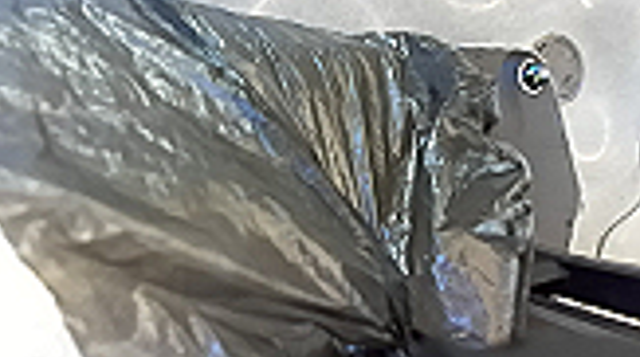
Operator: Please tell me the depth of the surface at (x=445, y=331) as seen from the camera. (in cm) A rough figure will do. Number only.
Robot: 12
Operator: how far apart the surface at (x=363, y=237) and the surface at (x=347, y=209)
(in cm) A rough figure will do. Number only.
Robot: 1
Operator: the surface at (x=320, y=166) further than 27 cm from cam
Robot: no
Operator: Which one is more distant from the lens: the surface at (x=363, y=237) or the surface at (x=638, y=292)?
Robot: surface at (x=638, y=292)
